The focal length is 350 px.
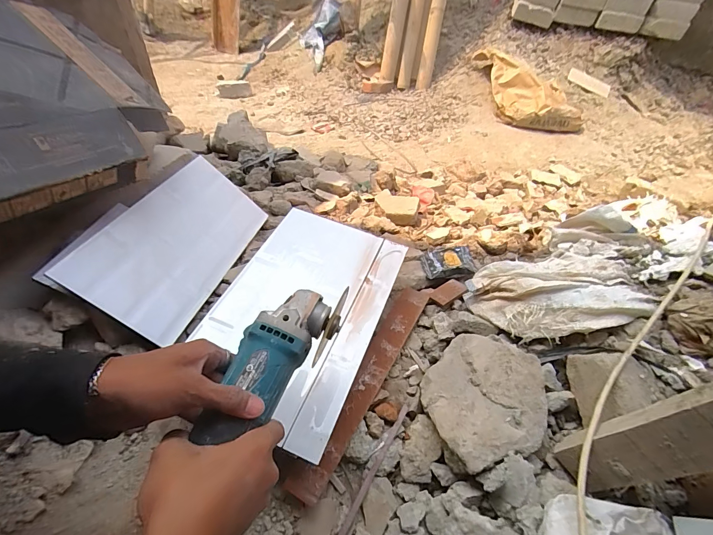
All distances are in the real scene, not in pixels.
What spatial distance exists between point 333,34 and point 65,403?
2.192 metres

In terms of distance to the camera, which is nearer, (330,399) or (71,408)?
(71,408)

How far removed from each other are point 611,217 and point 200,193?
0.788 m

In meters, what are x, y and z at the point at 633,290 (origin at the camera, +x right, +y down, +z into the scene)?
(0.431, 0.035, 0.542)

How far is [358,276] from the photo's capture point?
61.0cm

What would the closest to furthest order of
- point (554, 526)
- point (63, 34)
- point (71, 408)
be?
point (71, 408)
point (554, 526)
point (63, 34)

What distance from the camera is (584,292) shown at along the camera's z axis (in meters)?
0.553

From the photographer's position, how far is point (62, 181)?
485 millimetres

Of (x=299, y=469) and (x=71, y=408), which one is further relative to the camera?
(x=299, y=469)

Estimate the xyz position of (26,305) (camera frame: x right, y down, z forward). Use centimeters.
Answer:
(-54.0, 6.3, 56.9)

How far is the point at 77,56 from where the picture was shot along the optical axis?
580 millimetres

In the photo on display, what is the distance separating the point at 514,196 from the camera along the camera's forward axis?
1.178 m

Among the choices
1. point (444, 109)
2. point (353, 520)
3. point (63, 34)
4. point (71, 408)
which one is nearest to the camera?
point (71, 408)

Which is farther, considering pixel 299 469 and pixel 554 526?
pixel 299 469

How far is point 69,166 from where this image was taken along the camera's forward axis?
492 mm

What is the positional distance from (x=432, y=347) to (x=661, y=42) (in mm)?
2095

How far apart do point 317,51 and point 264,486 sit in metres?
2.138

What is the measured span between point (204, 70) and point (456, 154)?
184.0 cm

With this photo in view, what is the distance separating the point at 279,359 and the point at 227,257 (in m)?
0.408

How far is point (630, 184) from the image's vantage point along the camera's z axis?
3.944 ft

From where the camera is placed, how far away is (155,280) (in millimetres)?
587

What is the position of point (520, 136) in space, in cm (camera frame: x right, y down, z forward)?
(68.5, -54.7, 145.6)

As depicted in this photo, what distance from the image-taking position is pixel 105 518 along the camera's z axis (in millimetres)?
463
